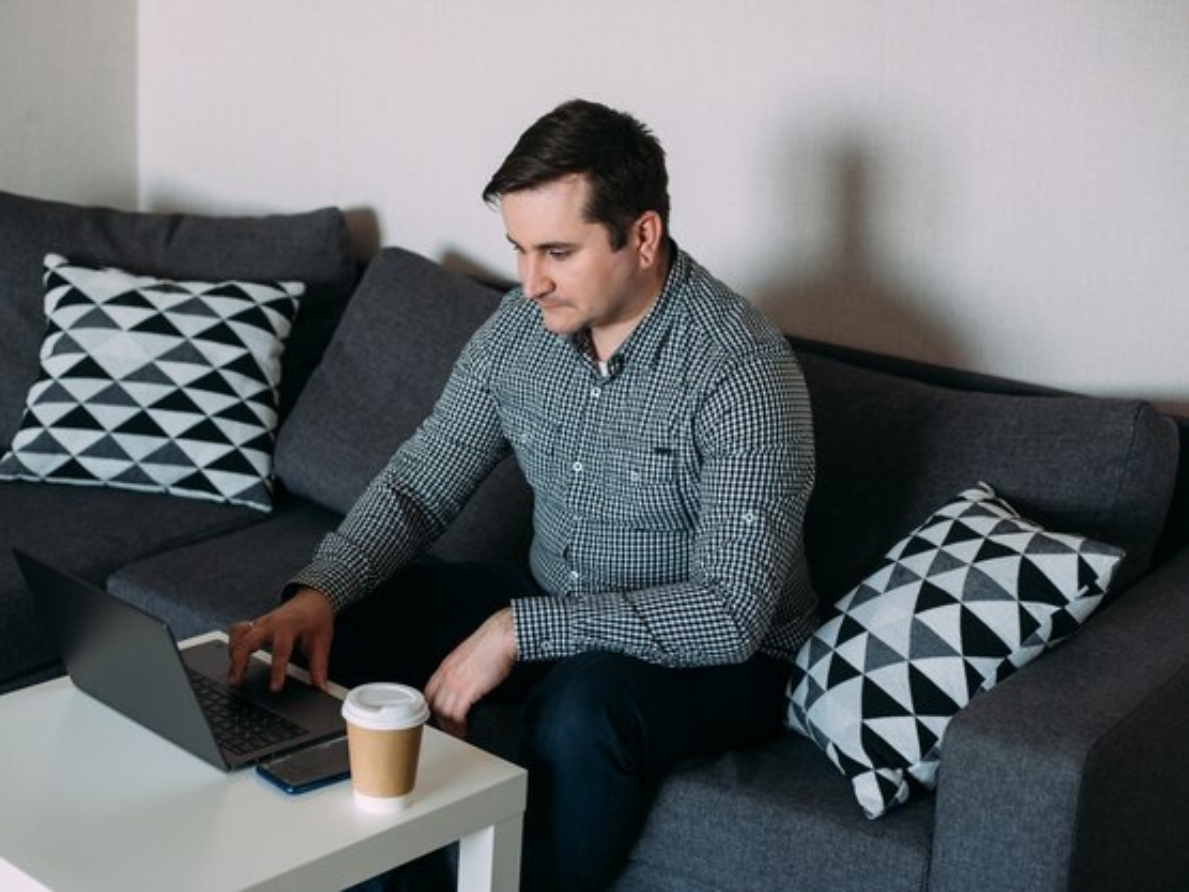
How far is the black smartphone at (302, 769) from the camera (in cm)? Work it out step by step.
Opposite edges: (258, 775), (347, 745)
Actual span across the view: about 9.4 cm
Span in the image = sqrt((347 - 258)^2 + (775 - 745)^2) = 94 px
Focal length: about 1820 px
Depth = focal length * actual span / span in the image = 1820 * 9.4 / 94 = 182.0 cm
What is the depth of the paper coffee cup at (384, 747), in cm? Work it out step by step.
Opposite edges: (384, 683), (384, 812)
Actual span across the view: about 12.5 cm
Span in the image = 812 - 683 = 129 px
Depth = focal length * actual span / span in the image = 1820 * 12.5 / 129 = 176.4 cm
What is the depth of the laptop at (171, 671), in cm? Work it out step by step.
Opposite edges: (18, 568), (343, 728)
Actual span across the view: about 37.9 cm
Span in the image = sqrt((343 - 18)^2 + (728 - 568)^2) = 362 px
Depth = focal length * actual span / span in the image = 1820 * 37.9 / 362 = 190.5 cm
